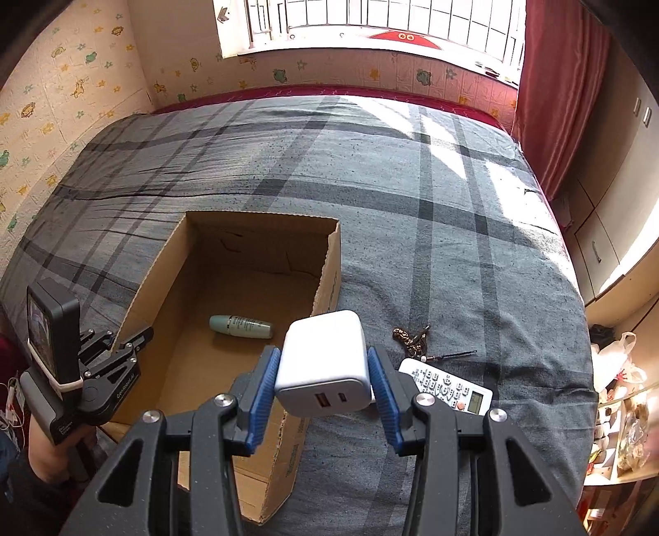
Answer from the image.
[request] Camera-to-point at (137, 144) range?
A: 71.7 centimeters B: 132.1 centimeters
[reply] A: 71.7 centimeters
[request] Which of the bed at (412, 186) or the pale green bottle at (241, 327) is the shorter distance from the camera?
A: the pale green bottle B: the bed
[reply] A: the pale green bottle
[request] Looking at this photo, what's the depth of the white charger at (325, 363)?
A: 17.1 centimeters B: 10.6 centimeters
[reply] B: 10.6 centimeters
[request] Where along the depth axis is the point at (313, 447), counting from the camera?
A: 11.8 centimeters B: 24.6 centimeters C: 51.5 centimeters
[reply] B: 24.6 centimeters
[request] I need to know if the thin dark pen-like stick at (453, 355) is closer than 20 centimeters to the camera.
A: No B: Yes
[reply] A: No
[request] Tell me the distance between the camera and the white remote control at (449, 388).
A: 12.5 centimeters B: 26.1 centimeters
[reply] B: 26.1 centimeters
